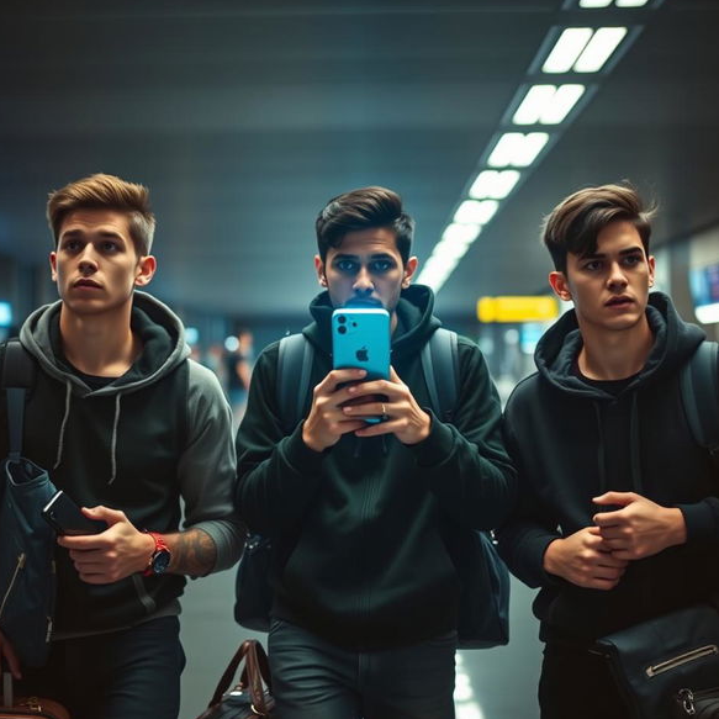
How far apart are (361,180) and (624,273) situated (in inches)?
326

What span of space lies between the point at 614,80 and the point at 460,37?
1.72 metres

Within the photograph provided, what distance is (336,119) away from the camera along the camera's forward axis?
775 centimetres

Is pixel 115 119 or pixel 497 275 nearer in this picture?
pixel 115 119

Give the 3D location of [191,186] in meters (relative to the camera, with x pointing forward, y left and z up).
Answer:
(10.61, 2.02, 2.08)

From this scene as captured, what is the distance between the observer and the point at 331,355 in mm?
2514

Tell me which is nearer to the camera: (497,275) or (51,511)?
(51,511)

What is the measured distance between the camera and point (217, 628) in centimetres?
561

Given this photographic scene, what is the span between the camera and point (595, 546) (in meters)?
2.20

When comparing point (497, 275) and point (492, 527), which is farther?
point (497, 275)

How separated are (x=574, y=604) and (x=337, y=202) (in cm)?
127

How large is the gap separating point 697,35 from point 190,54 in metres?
3.41

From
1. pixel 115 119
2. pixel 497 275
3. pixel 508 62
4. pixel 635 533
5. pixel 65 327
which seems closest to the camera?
pixel 635 533

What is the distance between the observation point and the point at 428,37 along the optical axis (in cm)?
576

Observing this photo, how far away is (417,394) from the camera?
2460mm

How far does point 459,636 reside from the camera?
2455 millimetres

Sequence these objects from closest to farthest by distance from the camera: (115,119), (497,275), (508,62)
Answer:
1. (508,62)
2. (115,119)
3. (497,275)

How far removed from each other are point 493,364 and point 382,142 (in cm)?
3388

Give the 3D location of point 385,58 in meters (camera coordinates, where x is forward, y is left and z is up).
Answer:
(6.18, -0.18, 2.11)

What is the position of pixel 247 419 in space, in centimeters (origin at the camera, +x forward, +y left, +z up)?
(250, 32, -17)

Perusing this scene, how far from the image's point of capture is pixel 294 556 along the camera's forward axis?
2344mm

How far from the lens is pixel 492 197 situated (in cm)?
1175

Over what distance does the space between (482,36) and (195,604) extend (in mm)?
4366
